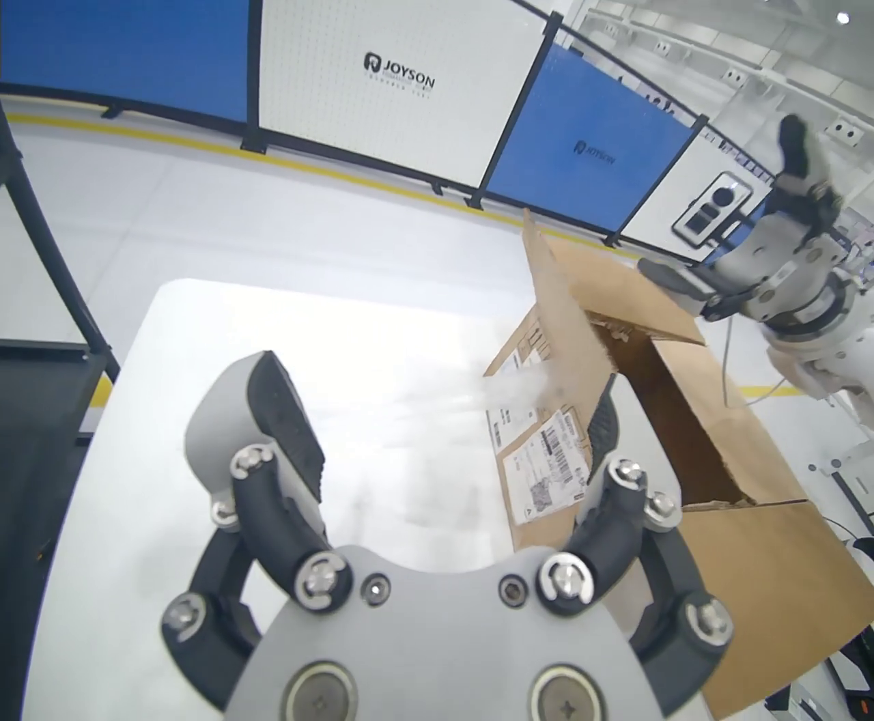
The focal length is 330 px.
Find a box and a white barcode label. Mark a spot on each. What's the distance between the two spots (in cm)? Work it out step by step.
Box: pixel (729, 474), depth ≈ 32.1 cm
White barcode label: pixel (547, 474), depth ≈ 34.4 cm
Difference in the image plane ≈ 18.4 cm
Depth difference = 34.4 − 32.1 = 2.3 cm
Straight-line distance = √(difference in the image plane² + depth difference²) = √(18.4² + 2.3²) = 18.5 cm
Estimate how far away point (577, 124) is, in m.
2.22
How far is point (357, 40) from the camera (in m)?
1.63
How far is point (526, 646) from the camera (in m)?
0.05
